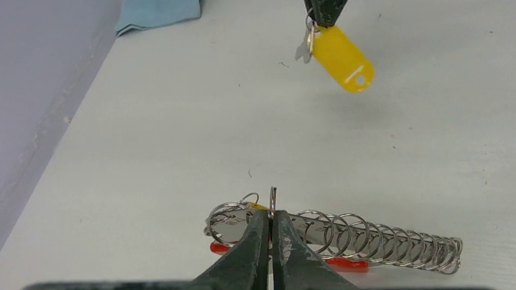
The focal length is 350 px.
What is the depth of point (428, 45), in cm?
31.3
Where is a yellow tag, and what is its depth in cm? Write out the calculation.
Pixel: (336, 52)
Endpoints: (317, 32), (367, 86)
Size in pixels = sqrt((367 - 317)^2 + (86 - 32)^2) = 74 px
Actual size ≈ 4.4 cm
Depth = focal length * actual size / size in pixels = 350 * 4.4 / 74 = 20.8 cm
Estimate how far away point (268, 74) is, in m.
0.40
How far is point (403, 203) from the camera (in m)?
0.26
